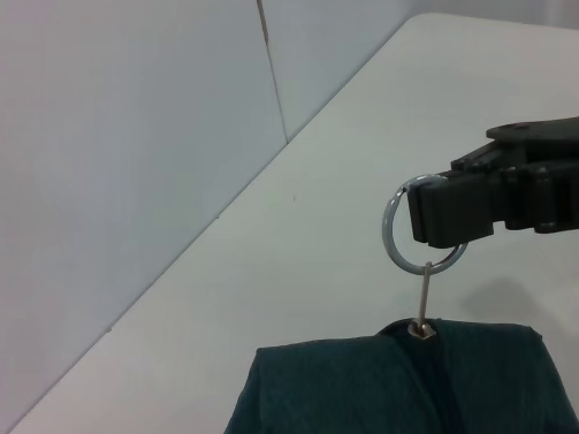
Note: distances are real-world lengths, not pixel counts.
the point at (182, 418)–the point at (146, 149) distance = 18 centimeters
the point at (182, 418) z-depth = 44 centimeters
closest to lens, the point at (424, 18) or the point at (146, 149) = the point at (146, 149)
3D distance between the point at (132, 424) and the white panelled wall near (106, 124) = 19 centimeters
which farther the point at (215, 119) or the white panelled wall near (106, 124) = the point at (215, 119)
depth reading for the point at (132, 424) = 44 centimeters
